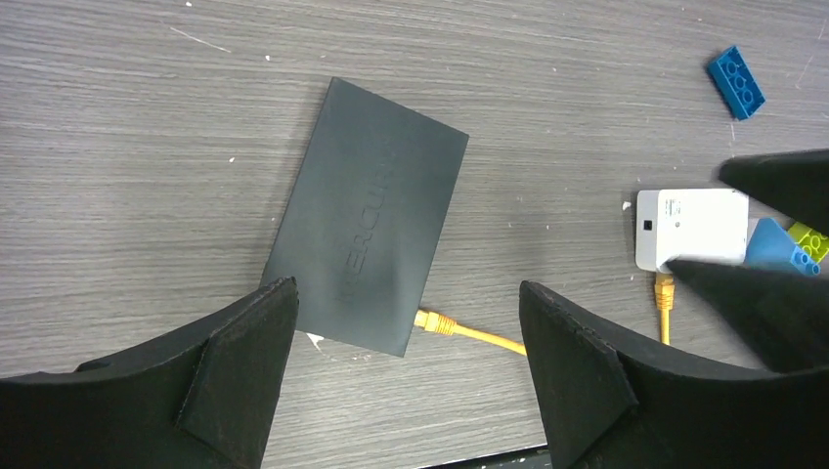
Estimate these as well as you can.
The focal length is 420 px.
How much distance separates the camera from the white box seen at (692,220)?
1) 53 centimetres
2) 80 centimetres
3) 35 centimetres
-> 3
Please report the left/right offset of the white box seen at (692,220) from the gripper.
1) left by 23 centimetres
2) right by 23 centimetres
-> 2
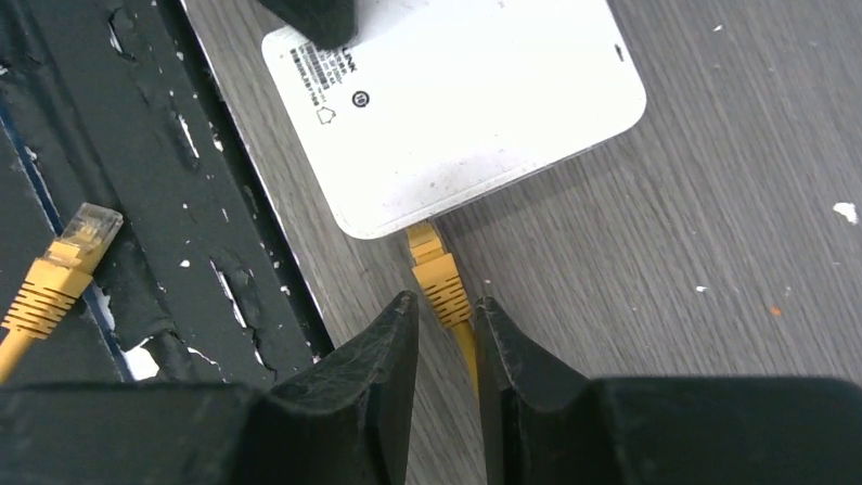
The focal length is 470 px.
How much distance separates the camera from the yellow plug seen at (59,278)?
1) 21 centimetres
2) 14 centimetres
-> 2
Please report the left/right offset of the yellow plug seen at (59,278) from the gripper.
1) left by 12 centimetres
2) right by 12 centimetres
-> 1
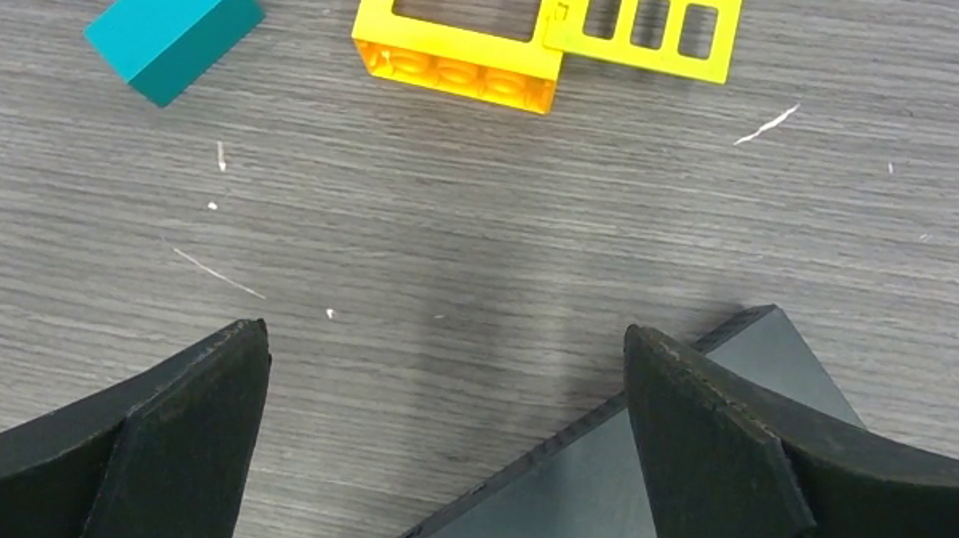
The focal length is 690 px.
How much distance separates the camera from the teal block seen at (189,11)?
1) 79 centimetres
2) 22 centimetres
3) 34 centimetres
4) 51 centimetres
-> 2
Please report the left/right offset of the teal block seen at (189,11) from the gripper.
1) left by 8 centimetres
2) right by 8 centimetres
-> 1
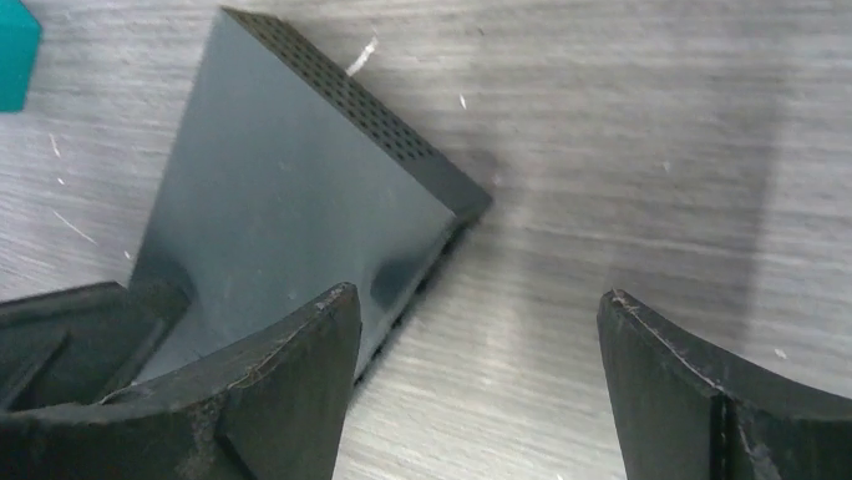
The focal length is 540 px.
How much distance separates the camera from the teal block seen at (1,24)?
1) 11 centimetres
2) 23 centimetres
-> 2
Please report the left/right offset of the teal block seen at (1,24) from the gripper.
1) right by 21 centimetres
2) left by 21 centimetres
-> 2
